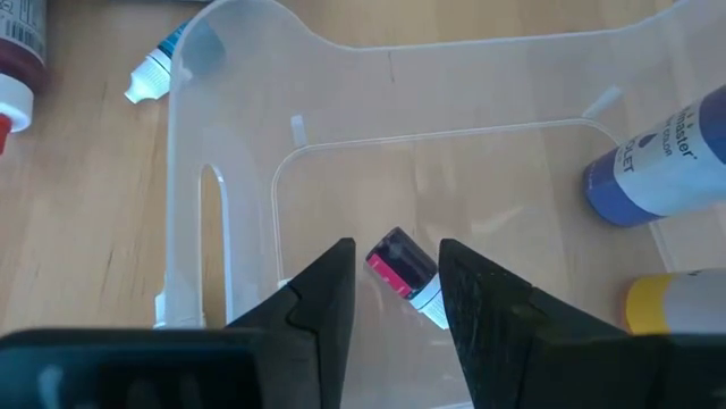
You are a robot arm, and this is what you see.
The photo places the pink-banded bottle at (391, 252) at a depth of 14 centimeters.
